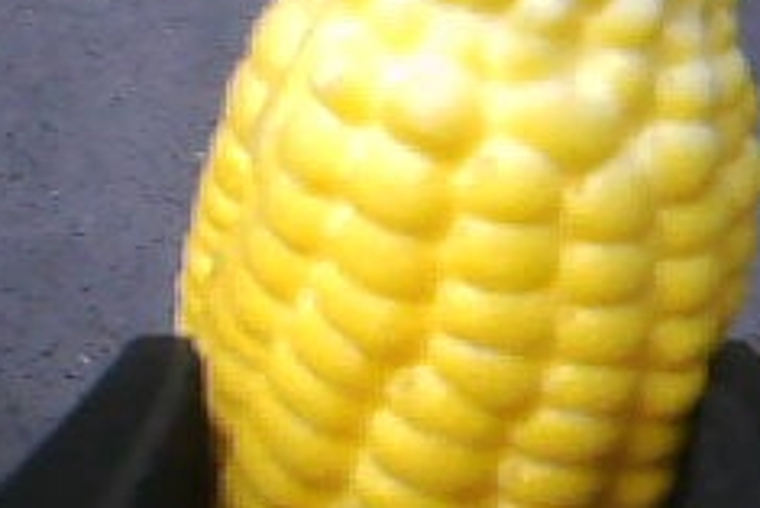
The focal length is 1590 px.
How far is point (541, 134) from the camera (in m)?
0.10
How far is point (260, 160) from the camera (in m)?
0.11
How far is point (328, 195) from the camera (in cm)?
10.3
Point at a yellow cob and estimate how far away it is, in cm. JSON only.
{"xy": [470, 244], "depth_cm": 9.9}
